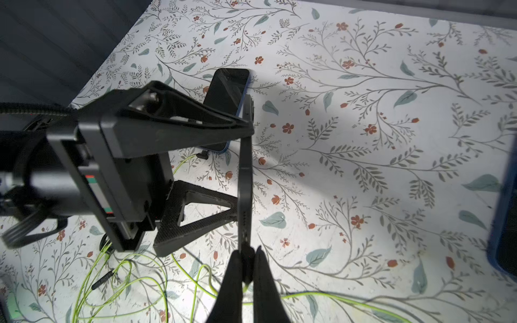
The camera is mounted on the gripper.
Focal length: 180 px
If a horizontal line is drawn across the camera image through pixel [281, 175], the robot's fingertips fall below it.
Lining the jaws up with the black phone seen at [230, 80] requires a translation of 37 mm to the left and 61 mm up.
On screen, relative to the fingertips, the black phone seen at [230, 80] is higher.
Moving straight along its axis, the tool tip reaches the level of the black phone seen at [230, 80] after 275 mm.
